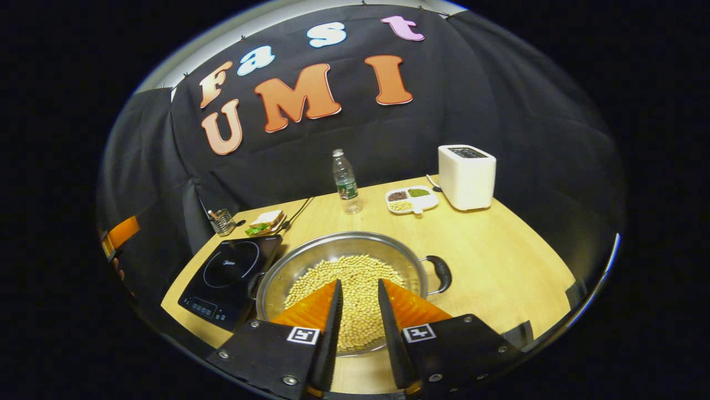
Is pixel (297,133) more than 500 millimetres from where the picture was taken? Yes or no?
Yes
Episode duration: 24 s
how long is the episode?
The episode lasts 24 s.
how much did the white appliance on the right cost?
I can't tell its price from the photo.
Which one is farther, camera-wise: the cooktop seen at (229,272) or pixel (273,139)?
Pixel (273,139)
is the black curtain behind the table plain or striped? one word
Plain
Distance of pixel (404,260) from camera < 400 millimetres? Yes or no?
Yes
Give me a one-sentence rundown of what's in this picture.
A gripper with orange and black fingers reaches over a metal pan of soybean-like beans on a wooden table, with a cooktop, a bottle, a divided dish and a white appliance around it, and colorful letters on a black curtain behind.
